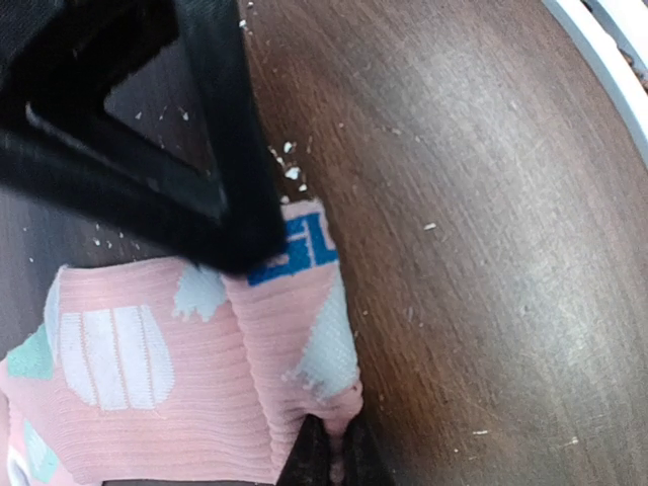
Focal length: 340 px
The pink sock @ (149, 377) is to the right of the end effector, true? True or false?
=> false
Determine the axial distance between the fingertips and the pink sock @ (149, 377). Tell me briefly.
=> 0.018 meters along the approach axis.
